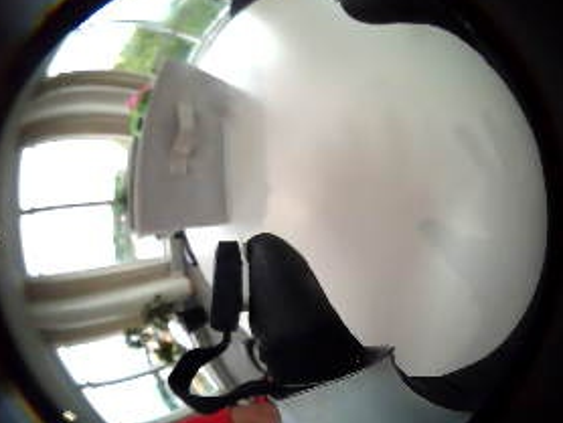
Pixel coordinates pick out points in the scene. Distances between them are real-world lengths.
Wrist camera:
Between the spot at [327, 187] and the spot at [333, 284], the distance is 106 millimetres.
Comparing how far the spot at [280, 98] and the spot at [140, 189] are from the camera, the nearer is the spot at [140, 189].
Comparing the spot at [327, 187] with the spot at [158, 262], the object at greater depth is the spot at [158, 262].
The camera sees the spot at [333, 284] at a depth of 166 millimetres.
